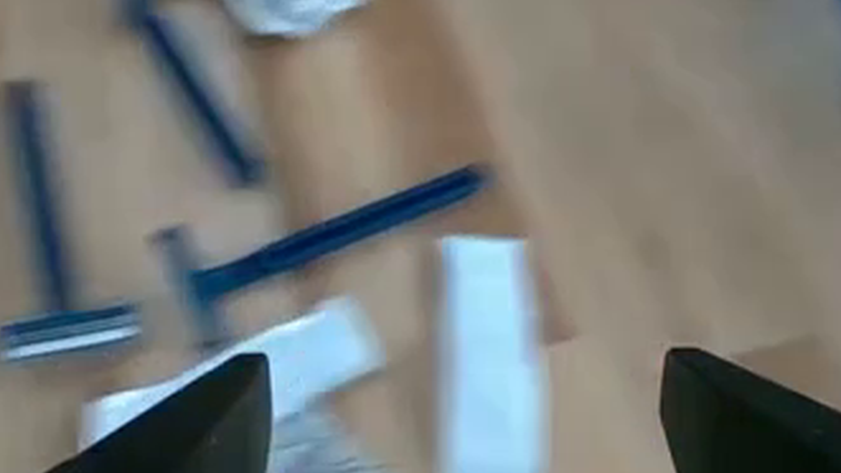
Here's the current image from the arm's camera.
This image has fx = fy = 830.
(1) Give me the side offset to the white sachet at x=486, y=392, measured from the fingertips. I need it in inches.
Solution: right by 0.6 in
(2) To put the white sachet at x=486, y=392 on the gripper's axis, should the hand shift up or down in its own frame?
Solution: down
